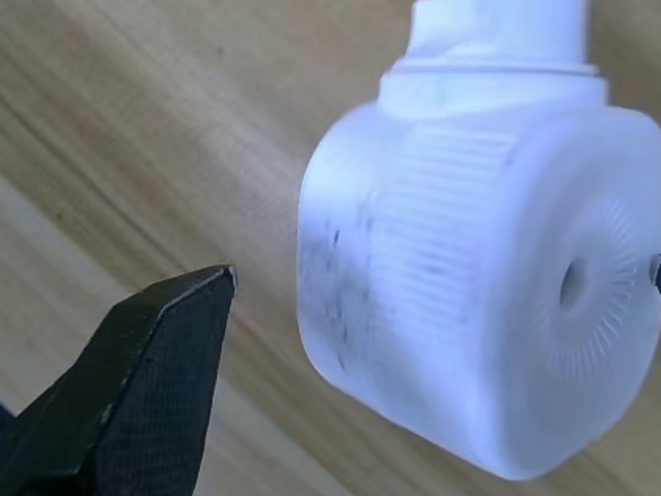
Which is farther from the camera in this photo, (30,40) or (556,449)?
(30,40)

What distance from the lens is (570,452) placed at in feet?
0.316

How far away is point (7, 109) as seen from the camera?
152mm

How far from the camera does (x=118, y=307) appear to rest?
82 mm

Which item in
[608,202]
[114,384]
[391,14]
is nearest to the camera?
[114,384]

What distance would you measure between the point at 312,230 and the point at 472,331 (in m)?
0.032

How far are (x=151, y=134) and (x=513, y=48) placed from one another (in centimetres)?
8.8

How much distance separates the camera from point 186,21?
0.442 ft

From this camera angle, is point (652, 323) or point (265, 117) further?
point (265, 117)

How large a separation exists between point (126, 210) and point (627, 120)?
114 mm

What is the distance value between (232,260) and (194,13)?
0.056 m

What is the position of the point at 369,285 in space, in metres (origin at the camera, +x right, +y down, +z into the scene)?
(0.006, 0.006, 0.093)

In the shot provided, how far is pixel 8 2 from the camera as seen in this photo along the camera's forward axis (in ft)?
0.472

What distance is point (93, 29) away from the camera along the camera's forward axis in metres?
0.141

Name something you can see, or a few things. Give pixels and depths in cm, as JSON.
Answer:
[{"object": "mosquito repellent heater", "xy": [482, 281], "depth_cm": 7.9}]

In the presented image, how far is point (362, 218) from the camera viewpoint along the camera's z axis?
93 millimetres

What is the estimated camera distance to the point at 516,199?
0.078m

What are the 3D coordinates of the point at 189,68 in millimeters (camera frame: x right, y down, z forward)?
(-31, -40, 138)
